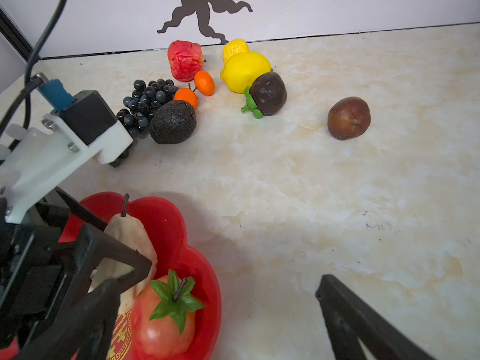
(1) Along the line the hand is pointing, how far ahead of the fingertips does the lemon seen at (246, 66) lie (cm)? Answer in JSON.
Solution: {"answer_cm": 32.5}
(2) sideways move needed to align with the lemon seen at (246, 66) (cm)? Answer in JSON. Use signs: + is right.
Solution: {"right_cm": 4.2}
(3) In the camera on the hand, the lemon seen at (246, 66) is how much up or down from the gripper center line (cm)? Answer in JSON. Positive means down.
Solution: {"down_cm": -8.0}
